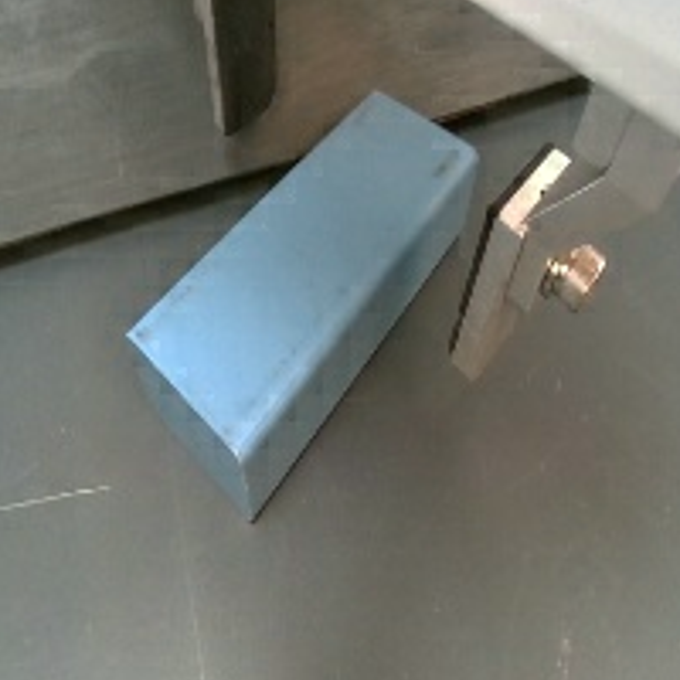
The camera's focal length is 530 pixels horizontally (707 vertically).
Input: Given the surface at 576,202 and the surface at 467,382, return the one closer to the camera.
Output: Of the surface at 576,202 and the surface at 467,382, nearest the camera position is the surface at 576,202.
Input: is the surface at 39,413 further away than 20 cm from cam
Reply YES or NO.
Output: NO.
Input: How much distance separates the camera from the surface at 22,430? Round it.
Output: From the lens, the surface at 22,430 is about 14 cm away.
Input: The surface at 239,494 — depth? Round it.
Output: The distance between the lens and the surface at 239,494 is 12 cm.
Input: Where along the depth axis is the surface at 226,25, counting from the camera? Round it.
Output: From the look of it, the surface at 226,25 is 14 cm from the camera.
Input: Depth of the surface at 671,606 from the viewer? Round it.
Output: Measured from the camera, the surface at 671,606 is 13 cm away.
Input: Could you tell me how far apart the surface at 22,430 and the surface at 226,25 really are? Round it.
Output: Measured point to point, the surface at 22,430 and the surface at 226,25 are 10 cm apart.
